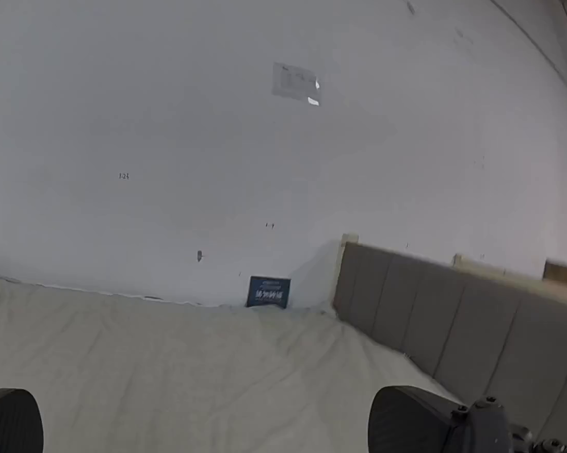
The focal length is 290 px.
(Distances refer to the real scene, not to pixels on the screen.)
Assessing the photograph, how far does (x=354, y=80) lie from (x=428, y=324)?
3.696 feet

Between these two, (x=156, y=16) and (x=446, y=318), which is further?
(x=156, y=16)

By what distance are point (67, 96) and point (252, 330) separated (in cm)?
117.7

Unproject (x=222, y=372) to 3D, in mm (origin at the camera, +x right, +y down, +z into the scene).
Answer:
(-122, 319, 577)

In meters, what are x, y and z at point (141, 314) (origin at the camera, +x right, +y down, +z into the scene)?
(-0.440, 0.280, 0.814)

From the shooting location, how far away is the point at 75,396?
1.151ft

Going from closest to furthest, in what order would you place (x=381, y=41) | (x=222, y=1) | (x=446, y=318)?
(x=446, y=318) < (x=222, y=1) < (x=381, y=41)

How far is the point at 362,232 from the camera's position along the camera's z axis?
1356mm

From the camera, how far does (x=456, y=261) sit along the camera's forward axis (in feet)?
5.14

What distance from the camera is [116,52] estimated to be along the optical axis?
37.76 inches

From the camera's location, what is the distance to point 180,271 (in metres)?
1.10

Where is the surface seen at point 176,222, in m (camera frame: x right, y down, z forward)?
(-0.416, -0.019, 1.088)

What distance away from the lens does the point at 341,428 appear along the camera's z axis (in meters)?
0.45

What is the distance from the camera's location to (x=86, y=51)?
0.91 m

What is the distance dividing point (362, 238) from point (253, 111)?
74.2 centimetres

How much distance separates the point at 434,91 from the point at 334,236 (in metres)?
1.08

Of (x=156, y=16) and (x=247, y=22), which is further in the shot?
(x=247, y=22)

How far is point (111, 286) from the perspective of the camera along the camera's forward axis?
1.01m

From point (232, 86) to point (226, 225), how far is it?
0.59 m

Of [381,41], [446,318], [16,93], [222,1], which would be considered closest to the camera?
[446,318]

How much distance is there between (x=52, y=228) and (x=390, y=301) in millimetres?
1274

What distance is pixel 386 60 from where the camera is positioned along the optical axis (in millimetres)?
1374

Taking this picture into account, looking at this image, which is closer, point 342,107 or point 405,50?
point 342,107
